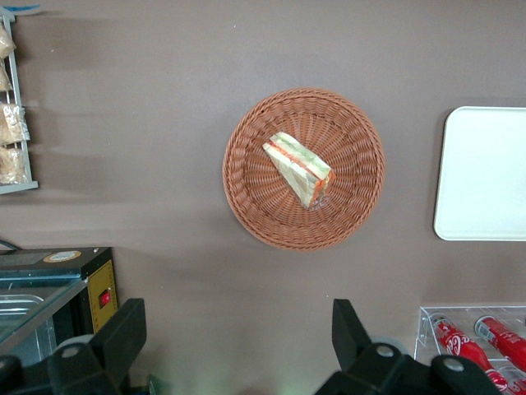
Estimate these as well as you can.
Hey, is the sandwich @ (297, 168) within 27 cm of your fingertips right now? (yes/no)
No
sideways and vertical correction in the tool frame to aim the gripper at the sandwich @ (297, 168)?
Right: 6.8 cm and up: 4.6 cm
